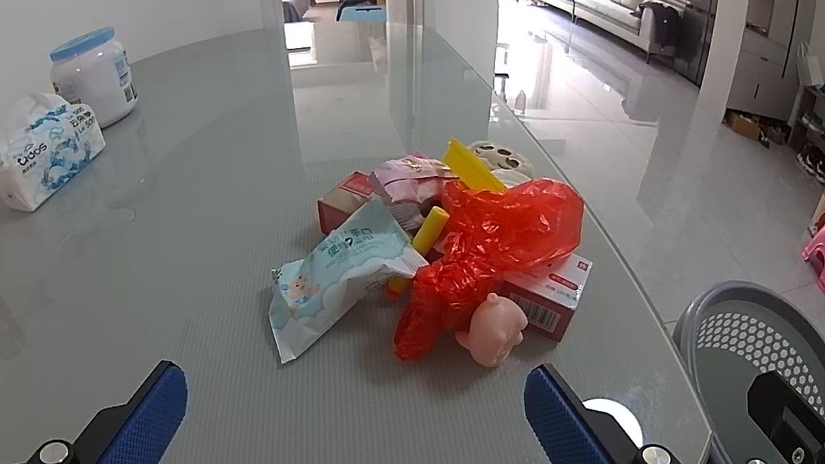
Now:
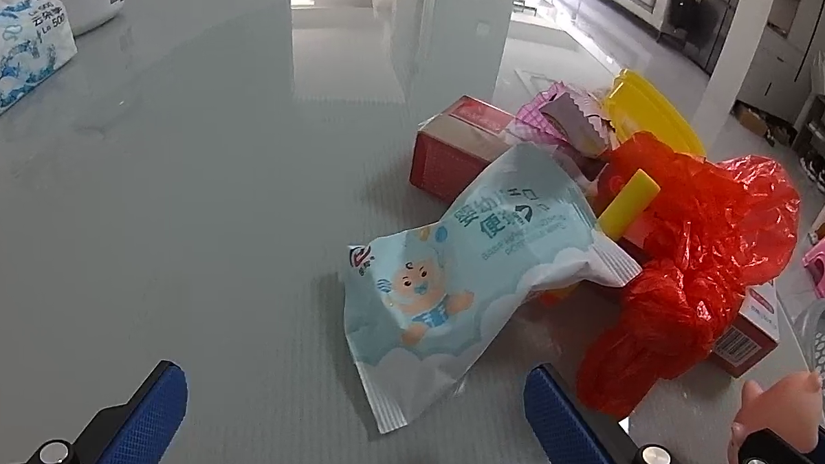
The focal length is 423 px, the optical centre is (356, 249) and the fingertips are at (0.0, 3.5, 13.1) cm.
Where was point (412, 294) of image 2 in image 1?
[298, 290]
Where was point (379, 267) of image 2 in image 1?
[283, 278]
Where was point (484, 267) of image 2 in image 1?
[326, 272]
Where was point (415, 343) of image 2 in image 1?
[294, 313]
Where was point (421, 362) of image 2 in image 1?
[297, 322]
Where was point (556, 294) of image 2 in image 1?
[392, 288]
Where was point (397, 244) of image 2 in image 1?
[296, 266]
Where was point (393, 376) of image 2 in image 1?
[288, 334]
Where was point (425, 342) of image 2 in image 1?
[298, 312]
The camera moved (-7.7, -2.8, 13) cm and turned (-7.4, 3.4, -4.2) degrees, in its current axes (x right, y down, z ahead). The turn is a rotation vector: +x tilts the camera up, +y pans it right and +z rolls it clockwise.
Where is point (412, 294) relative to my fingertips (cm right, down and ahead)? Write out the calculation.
Match in image 1: (298, 290)
Lens distortion: small
Without the rotation = (298, 290) rotated by (7.4, -3.4, 4.2) degrees = (272, 230)
Shift in x = 272 − 412 = -140 px
Pixels from centre = 272 − 356 = -84 px
Depth = (focal length × move right − pixels from centre × move ahead) / shift = (423 × (-7.7) − (-84) × 13) / (-140) = (-3257.1 − (-1092)) / (-140) = -2165.1 / (-140) = 15.5 cm
Right of the camera = (x − centre x) × depth / focal length = (412 − 356) × 15.5 / 423 = 2.1 cm
Down from the camera = (y − centre y) × depth / focal length = (294 − 249) × 15.5 / 423 = 1.6 cm
From the fingertips = (right, down, depth) − fingertips = (2.1, 1.6, 15.5) − (0.0, 3.5, 13.1) = (2.1, -1.9, 2.4) cm
Is that point where the fingertips would close? no
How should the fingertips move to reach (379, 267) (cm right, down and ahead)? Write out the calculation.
Match in image 1: (283, 278)
Lens distortion: small
Without the rotation = (283, 278) rotated by (7.4, -3.4, 4.2) degrees = (257, 217)
Shift in x = 257 − 379 = -122 px
Pixels from centre = 257 − 356 = -99 px
Depth = (focal length × move right − pixels from centre × move ahead) / shift = (423 × (-7.7) − (-99) × 13) / (-122) = (-3257.1 − (-1287)) / (-122) = -1970.1 / (-122) = 16.1 cm
Right of the camera = (x − centre x) × depth / focal length = (379 − 356) × 16.1 / 423 = 0.9 cm
Down from the camera = (y − centre y) × depth / focal length = (267 − 249) × 16.1 / 423 = 0.7 cm
From the fingertips = (right, down, depth) − fingertips = (0.9, 0.7, 16.1) − (0.0, 3.5, 13.1) = (0.9, -2.8, 3.0) cm
Is that point where the fingertips would close? no
